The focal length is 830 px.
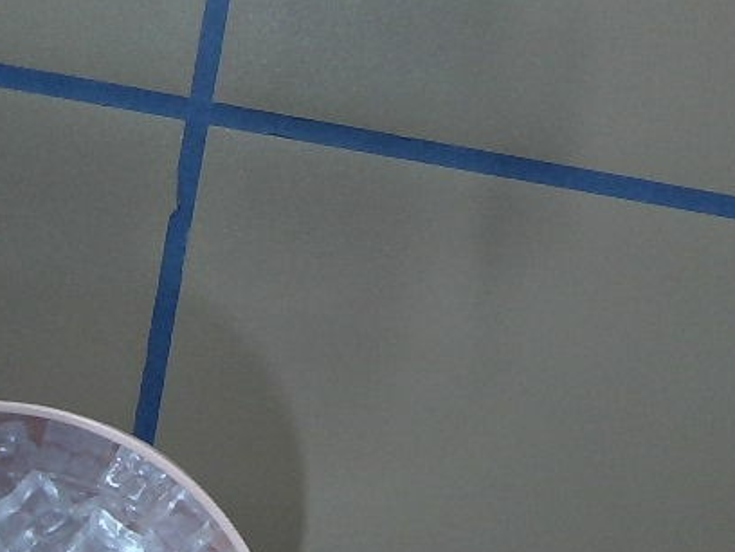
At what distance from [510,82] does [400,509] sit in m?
0.197

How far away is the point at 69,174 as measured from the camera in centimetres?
35.7

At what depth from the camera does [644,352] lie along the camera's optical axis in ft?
1.270

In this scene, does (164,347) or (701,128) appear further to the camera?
(701,128)

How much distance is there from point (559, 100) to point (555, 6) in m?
0.041

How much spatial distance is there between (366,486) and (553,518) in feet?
0.285

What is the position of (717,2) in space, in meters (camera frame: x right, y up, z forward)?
(0.156, 0.122, 0.394)

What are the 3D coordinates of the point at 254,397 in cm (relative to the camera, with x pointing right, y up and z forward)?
(-5.0, -5.4, 36.5)

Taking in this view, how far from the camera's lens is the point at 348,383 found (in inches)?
14.57

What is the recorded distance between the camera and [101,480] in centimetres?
29.6

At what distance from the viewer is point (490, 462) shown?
378mm

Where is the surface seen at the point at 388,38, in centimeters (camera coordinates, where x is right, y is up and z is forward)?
(0.9, 10.4, 37.5)

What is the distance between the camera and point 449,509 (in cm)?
37.5

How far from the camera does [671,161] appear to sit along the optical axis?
15.37 inches

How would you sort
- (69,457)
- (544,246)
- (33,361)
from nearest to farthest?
(69,457), (33,361), (544,246)

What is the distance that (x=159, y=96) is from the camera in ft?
1.189

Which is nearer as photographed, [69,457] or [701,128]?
[69,457]

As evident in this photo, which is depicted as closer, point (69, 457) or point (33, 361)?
point (69, 457)

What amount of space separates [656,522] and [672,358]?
0.075 m

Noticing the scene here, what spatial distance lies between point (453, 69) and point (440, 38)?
0.047ft

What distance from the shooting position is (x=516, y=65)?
1.254 feet

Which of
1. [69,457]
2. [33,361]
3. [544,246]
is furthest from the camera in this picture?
[544,246]

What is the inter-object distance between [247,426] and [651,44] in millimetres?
248
